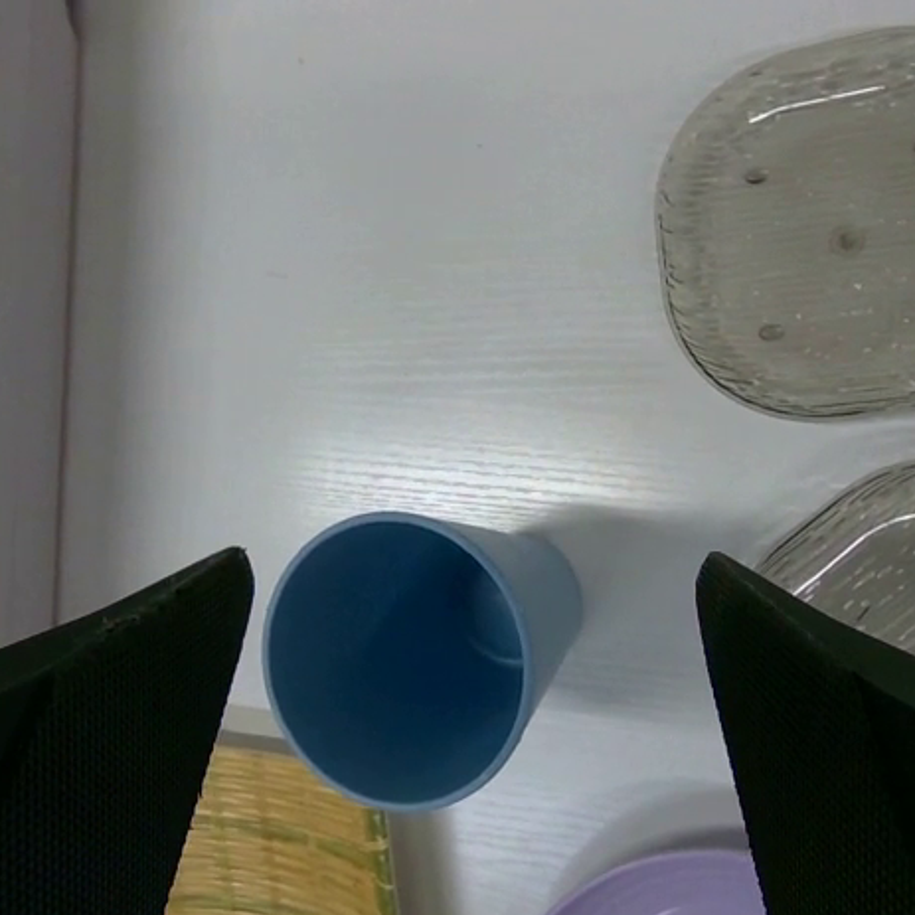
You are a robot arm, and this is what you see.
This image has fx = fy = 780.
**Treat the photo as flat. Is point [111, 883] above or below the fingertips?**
Below.

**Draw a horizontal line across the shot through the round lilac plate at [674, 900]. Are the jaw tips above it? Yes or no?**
Yes.

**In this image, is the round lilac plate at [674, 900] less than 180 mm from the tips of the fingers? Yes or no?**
No.

